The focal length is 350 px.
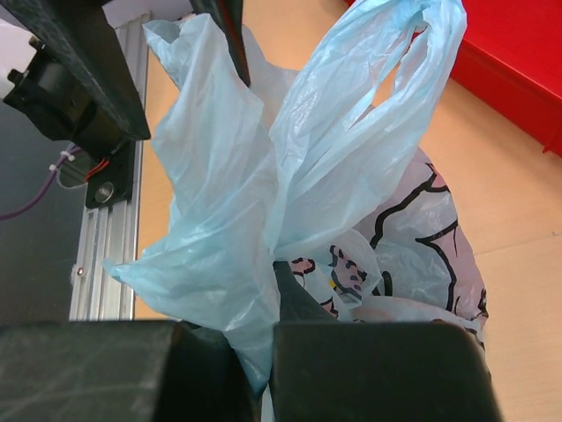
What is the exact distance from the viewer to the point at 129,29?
63.1cm

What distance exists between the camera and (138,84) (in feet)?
1.792

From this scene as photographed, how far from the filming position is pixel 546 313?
0.249 m

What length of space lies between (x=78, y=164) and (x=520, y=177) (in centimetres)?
55.5

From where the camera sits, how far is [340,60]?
4.98 inches

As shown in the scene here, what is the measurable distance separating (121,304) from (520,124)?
43.6 cm

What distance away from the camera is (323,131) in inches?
4.92

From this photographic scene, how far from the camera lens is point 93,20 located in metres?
0.135

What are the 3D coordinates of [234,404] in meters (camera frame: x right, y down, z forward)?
(-0.008, 0.034, 0.060)

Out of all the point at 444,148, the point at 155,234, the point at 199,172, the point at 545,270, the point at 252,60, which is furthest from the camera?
the point at 155,234

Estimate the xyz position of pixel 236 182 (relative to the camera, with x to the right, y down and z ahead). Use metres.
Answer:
(-0.011, -0.007, 0.084)

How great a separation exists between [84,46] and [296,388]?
139mm

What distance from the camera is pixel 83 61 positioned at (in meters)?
0.124

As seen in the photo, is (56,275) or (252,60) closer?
(252,60)

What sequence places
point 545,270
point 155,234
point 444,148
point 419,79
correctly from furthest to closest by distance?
1. point 155,234
2. point 444,148
3. point 545,270
4. point 419,79

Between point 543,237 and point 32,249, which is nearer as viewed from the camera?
point 543,237

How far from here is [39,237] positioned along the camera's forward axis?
18.96 inches

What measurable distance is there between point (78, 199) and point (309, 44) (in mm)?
379

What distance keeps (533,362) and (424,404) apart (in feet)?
0.925

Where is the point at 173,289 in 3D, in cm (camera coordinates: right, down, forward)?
(-2.4, 1.7, 7.7)

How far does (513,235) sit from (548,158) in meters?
0.076

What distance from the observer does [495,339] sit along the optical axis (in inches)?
9.95

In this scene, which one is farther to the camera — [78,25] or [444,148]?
[444,148]
